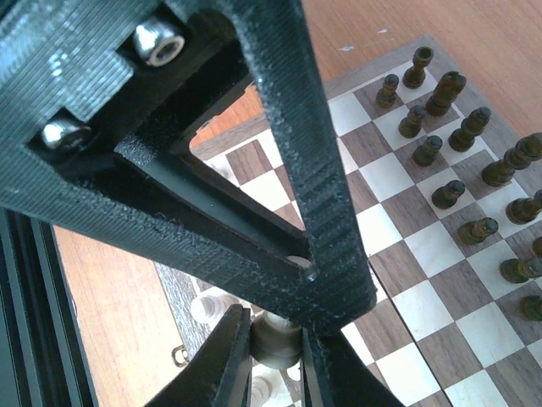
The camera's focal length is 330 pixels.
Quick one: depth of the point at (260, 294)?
From the lens, the point at (260, 294) is about 67 mm away.
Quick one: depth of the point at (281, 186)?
From the lens, the point at (281, 186) is about 257 mm away.
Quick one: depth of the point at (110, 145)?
From the lens, the point at (110, 145) is about 61 mm away.
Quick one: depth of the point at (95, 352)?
From the lens, the point at (95, 352) is about 264 mm away.
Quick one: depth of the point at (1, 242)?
From the lens, the point at (1, 242) is about 307 mm away.
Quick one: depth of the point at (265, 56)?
From the lens, the point at (265, 56) is about 48 mm away.
